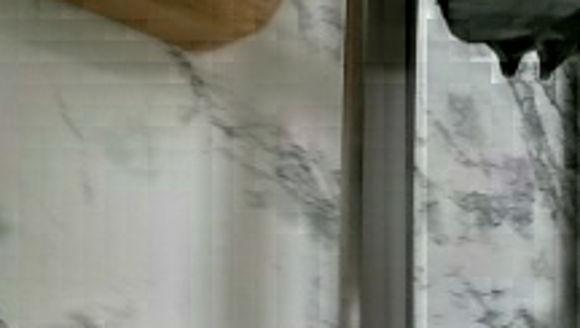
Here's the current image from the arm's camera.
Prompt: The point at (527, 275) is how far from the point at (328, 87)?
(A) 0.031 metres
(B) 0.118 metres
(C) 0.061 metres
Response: B

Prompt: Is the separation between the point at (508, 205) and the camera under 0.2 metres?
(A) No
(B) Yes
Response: A

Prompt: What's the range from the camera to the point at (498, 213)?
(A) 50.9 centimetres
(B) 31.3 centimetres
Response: B

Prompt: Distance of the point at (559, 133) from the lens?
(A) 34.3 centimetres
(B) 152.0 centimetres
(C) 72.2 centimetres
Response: A

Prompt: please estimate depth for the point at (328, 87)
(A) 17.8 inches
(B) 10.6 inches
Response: B

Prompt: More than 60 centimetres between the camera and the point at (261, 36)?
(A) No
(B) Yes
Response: A

